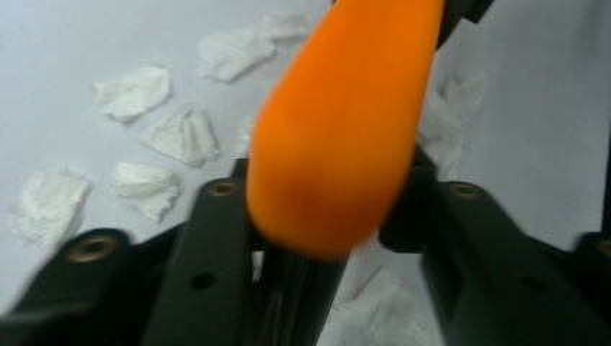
<question>Relative to the camera, is the surface at (450, 150) nearer than the surface at (421, 87)? (Y/N)</question>
<answer>N</answer>
<question>Relative to the camera, is the surface at (394, 237) nearer than the surface at (342, 178)? (Y/N)</question>
<answer>N</answer>
<question>Relative to the camera, is the surface at (65, 212) nearer than the surface at (394, 322)? (Y/N)</question>
<answer>N</answer>
